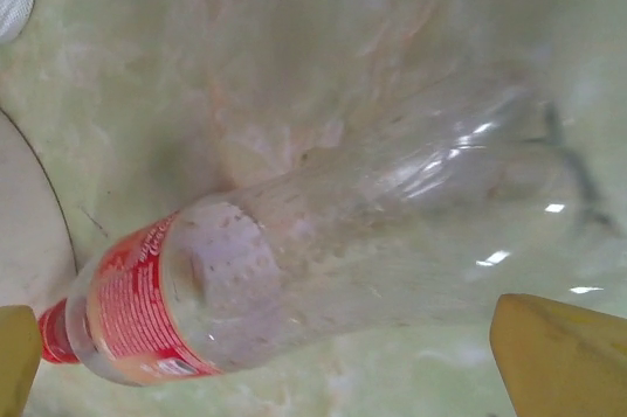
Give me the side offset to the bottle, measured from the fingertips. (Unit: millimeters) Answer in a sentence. The arm's lateral step to align the jaws with the bottle is 64 millimetres to the right.
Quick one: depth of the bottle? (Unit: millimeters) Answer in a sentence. In this image, the depth of the bottle is roughly 153 millimetres.
